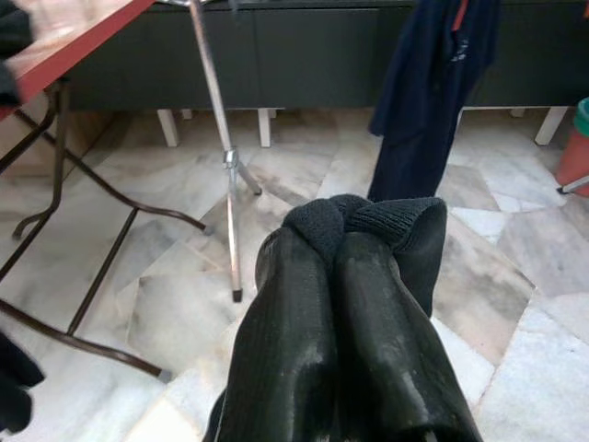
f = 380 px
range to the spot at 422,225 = 9.8 centimeters
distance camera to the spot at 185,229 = 114.9 centimeters
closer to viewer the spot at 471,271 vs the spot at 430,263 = the spot at 430,263
